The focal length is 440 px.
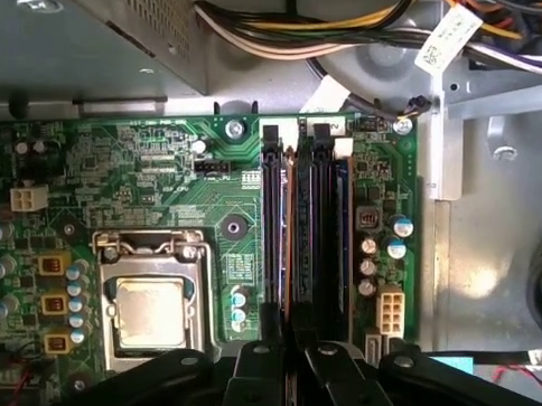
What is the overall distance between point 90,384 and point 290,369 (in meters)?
0.124

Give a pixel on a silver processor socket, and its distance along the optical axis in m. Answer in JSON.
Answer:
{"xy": [151, 314], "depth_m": 0.198}

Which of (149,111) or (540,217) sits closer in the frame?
(149,111)

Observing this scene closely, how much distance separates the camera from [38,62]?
0.347ft

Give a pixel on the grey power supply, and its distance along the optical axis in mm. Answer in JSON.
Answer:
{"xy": [38, 11], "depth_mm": 65}

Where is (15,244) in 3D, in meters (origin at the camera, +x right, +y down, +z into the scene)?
(-0.118, 0.019, 0.198)

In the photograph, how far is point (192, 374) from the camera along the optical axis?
3.95 inches

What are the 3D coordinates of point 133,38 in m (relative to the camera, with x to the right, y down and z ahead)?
(-0.029, -0.035, 0.090)

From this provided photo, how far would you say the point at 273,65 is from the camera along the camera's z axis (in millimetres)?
197

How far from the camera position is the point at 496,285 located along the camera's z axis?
220mm

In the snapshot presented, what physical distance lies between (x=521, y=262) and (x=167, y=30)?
19.4 cm

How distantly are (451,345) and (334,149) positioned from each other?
0.121 meters

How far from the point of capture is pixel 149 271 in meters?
0.196

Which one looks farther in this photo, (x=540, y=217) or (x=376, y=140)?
(x=540, y=217)

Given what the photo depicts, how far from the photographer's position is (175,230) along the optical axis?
196 mm

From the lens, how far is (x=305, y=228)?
180mm

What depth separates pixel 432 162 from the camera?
20.2 centimetres

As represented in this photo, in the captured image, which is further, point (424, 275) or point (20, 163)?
point (424, 275)

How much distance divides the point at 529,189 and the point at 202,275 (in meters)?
0.158
